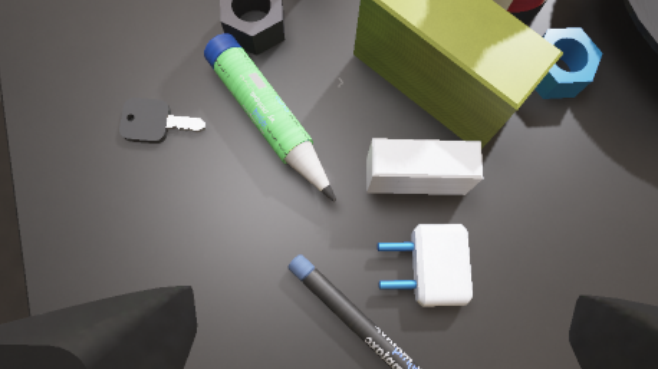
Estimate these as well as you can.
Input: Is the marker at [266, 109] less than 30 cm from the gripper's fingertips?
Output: yep
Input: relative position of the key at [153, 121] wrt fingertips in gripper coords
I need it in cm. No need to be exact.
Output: left: 11 cm, up: 3 cm, forward: 13 cm
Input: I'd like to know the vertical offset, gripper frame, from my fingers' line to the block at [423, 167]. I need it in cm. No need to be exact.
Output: up: 2 cm
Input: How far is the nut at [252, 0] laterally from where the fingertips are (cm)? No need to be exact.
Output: left: 6 cm
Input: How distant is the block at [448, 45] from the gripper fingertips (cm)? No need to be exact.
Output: roughly 14 cm
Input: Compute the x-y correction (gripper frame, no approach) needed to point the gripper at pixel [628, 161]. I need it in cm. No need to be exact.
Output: right: 14 cm, up: 1 cm
